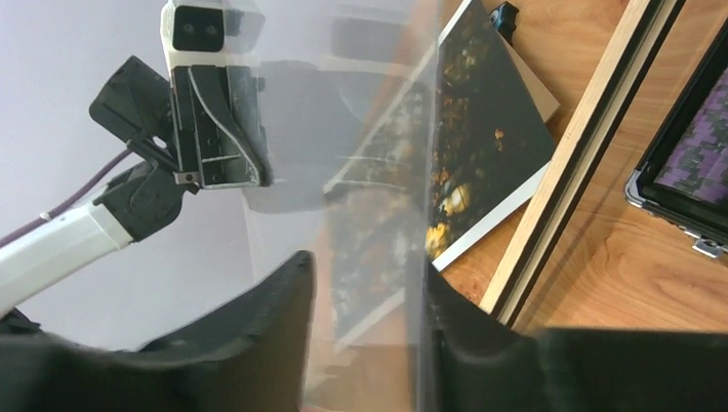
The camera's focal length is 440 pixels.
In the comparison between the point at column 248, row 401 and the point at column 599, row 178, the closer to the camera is the point at column 248, row 401.
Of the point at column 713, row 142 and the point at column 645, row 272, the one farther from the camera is the point at column 645, row 272.
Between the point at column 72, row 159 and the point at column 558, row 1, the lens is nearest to the point at column 558, row 1.
